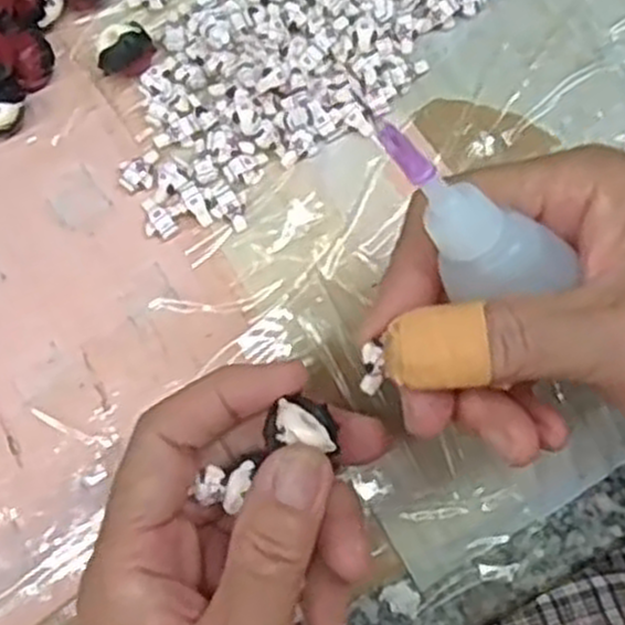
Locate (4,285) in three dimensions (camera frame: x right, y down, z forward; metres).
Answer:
(-0.106, -0.009, 0.294)

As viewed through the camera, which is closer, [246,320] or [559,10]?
[246,320]

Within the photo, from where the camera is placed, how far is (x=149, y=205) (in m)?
0.30

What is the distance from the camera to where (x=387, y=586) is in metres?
0.29

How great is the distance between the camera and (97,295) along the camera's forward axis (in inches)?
11.56

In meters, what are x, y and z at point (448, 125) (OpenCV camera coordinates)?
(0.049, -0.068, 0.318)

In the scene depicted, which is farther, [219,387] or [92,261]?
[92,261]

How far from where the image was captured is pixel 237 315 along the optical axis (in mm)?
296

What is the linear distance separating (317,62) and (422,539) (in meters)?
0.17

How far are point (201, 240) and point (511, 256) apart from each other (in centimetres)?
12.0

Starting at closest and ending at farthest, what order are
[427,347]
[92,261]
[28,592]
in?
[427,347], [28,592], [92,261]

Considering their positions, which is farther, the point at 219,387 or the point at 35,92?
the point at 35,92

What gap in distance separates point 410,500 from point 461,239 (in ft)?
0.36

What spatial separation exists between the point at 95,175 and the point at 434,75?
130 millimetres

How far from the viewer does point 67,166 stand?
0.30 metres

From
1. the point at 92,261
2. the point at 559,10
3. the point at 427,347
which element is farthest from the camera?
the point at 559,10

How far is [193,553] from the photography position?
0.753 feet

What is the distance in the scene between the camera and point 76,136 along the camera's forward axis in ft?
1.01

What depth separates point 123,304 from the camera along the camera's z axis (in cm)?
29.4

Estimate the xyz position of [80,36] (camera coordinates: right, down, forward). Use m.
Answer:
(-0.087, -0.103, 0.314)

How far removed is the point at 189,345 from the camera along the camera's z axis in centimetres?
29.2

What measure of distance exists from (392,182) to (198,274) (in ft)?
0.25

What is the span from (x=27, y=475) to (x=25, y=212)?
0.09m
